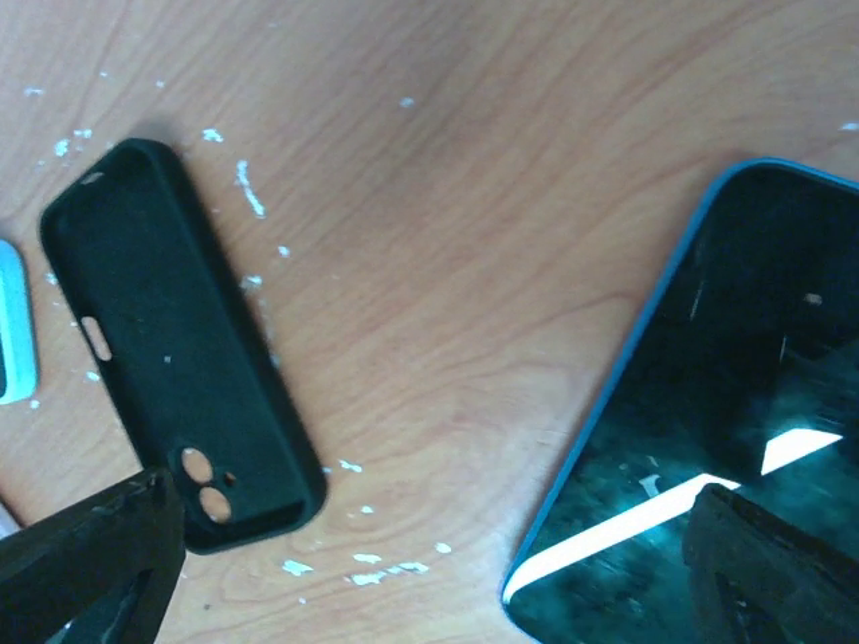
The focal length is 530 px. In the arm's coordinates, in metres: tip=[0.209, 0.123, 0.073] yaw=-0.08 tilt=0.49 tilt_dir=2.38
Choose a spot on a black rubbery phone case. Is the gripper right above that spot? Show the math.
Black rubbery phone case: at (192, 379)
Where the gripper would land: (524, 390)
Gap right in the picture ~ -0.127 m
Gap up in the picture ~ -0.009 m, ignoring height (the point only appears above the landing spot because of the viewpoint)
Picture right, in the arm's axes = (cos(yaw), sin(yaw)) = (cos(-0.08), sin(-0.08)) = (0.997, -0.080)
Picture up, in the arm's axes = (-sin(yaw), cos(yaw)) = (0.080, 0.997)
Move = gap right * picture right + gap up * picture up = -0.127 * (0.997, -0.080) + (-0.009) * (0.080, 0.997) = (-0.127, 0.001) m
Goal = tip + move = (0.209, 0.123) + (-0.127, 0.001) = (0.082, 0.124) m
Length of the move = sqrt((-0.127)**2 + 0.001**2) = 0.127 m
Lined up (within 0.02 m)? 0.127 >= 0.02, so no
